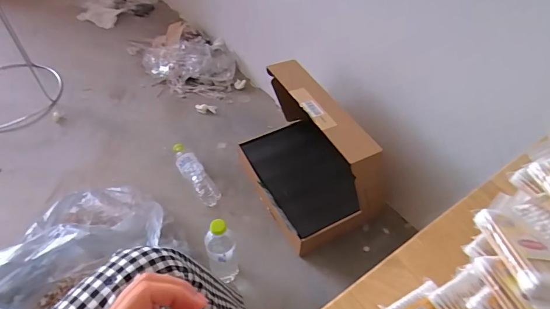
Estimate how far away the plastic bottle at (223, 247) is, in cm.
81.9
